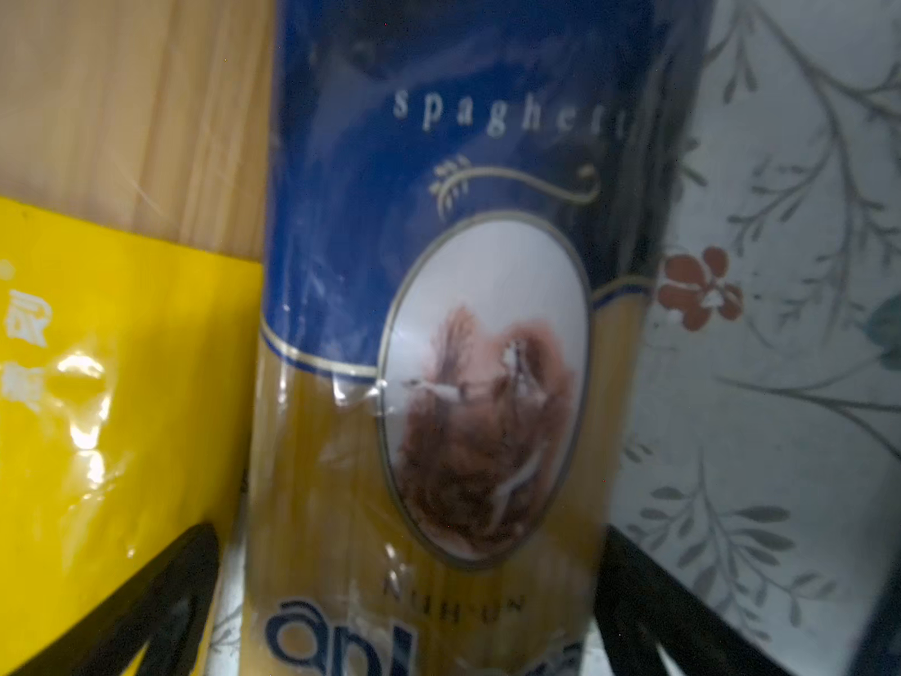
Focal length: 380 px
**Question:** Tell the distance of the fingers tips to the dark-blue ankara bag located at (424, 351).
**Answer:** ~57 millimetres

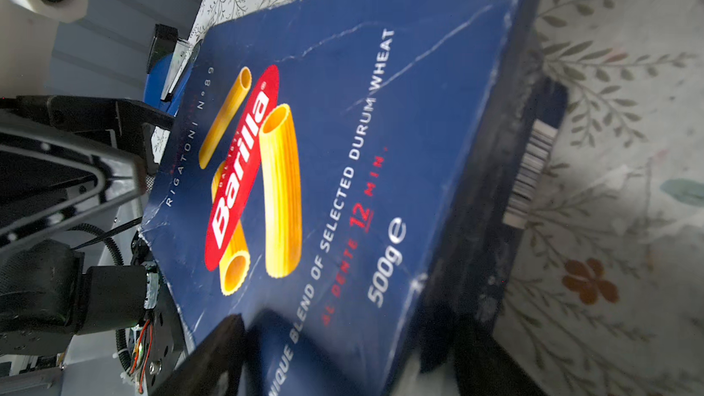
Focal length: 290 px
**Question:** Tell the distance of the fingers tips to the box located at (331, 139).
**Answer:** ~59 millimetres

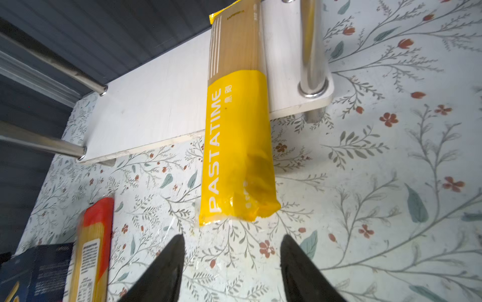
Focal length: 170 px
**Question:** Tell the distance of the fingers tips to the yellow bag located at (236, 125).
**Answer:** ~109 millimetres

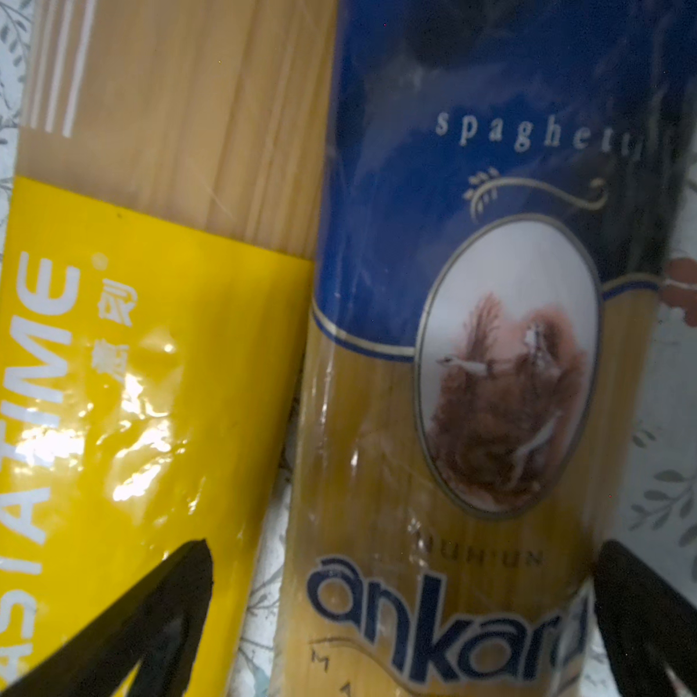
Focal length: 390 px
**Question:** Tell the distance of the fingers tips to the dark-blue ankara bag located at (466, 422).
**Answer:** ~41 millimetres

